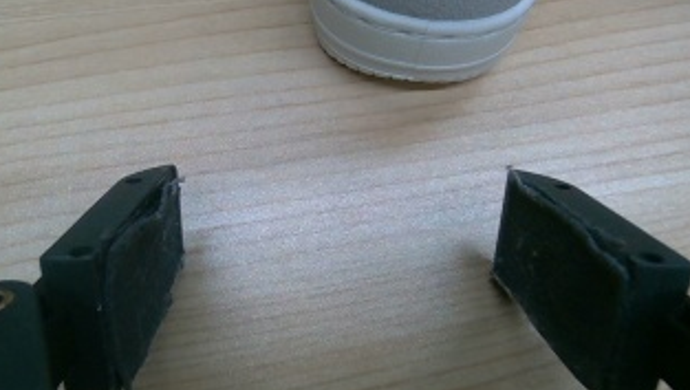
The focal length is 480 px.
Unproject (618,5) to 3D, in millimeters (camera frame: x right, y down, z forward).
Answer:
(84, -59, 154)

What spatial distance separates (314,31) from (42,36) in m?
0.08

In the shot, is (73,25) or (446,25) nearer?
(446,25)

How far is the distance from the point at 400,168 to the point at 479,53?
3.4 centimetres

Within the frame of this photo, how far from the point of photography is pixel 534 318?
0.280ft

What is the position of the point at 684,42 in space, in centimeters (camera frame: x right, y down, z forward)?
(9.9, -4.5, 14.9)

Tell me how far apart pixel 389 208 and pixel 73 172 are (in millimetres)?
77

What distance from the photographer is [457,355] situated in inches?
4.00

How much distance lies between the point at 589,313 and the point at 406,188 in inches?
2.07

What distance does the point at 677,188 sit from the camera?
0.411 feet

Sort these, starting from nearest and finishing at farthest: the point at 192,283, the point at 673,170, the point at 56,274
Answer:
the point at 56,274 < the point at 192,283 < the point at 673,170

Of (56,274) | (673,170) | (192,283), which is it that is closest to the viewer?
(56,274)

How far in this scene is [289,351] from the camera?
0.10m

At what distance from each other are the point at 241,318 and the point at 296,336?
0.01 meters

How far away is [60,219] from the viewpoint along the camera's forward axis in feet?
0.34

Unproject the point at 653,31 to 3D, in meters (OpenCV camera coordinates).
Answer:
(0.092, -0.049, 0.150)

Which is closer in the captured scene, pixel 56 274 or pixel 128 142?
pixel 56 274

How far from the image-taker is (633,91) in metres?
0.14

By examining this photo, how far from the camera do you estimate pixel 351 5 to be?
11.2cm

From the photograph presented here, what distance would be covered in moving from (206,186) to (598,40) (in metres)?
0.12

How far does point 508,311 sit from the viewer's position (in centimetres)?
10.7

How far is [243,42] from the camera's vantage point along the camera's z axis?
134 mm

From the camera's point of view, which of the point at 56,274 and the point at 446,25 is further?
the point at 446,25
